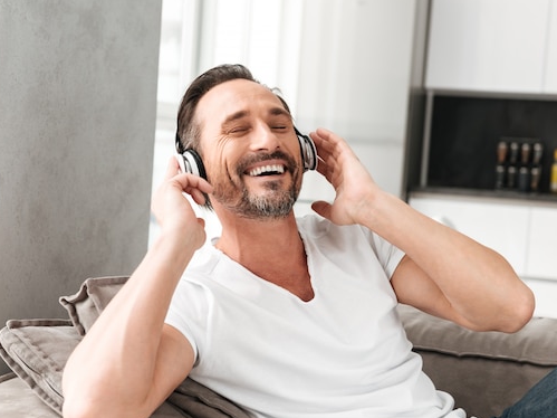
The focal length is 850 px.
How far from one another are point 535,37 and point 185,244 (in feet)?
10.9

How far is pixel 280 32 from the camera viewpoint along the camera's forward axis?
12.3 ft

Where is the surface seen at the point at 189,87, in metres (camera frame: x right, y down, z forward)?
(-0.18, -0.25, 1.73)

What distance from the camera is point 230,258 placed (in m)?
1.58

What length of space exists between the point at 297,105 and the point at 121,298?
8.52 feet

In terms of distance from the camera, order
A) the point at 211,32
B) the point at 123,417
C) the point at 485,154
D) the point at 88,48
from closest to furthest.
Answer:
the point at 123,417, the point at 88,48, the point at 211,32, the point at 485,154

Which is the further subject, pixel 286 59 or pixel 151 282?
pixel 286 59

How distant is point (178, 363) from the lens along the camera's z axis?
4.31 ft

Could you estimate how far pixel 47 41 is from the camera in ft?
5.15

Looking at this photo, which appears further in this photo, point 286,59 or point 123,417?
point 286,59

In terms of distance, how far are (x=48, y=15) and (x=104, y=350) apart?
2.23ft

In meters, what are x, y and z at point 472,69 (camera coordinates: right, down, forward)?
(0.98, -0.70, 4.32)

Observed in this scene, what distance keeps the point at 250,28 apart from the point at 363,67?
2.01 ft

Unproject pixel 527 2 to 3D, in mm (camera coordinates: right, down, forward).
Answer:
(1213, -1004, 4184)

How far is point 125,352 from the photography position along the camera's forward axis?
1205 mm

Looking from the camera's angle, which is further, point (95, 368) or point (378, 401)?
point (378, 401)

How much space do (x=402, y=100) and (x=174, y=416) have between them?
2.97 meters

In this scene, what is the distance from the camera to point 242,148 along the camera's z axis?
1.59m

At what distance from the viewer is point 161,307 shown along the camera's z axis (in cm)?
126

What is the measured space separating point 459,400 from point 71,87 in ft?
3.37

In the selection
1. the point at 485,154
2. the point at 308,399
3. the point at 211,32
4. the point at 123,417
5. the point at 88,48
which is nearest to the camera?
the point at 123,417

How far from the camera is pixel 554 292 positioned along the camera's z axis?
403 centimetres

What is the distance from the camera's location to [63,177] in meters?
1.67
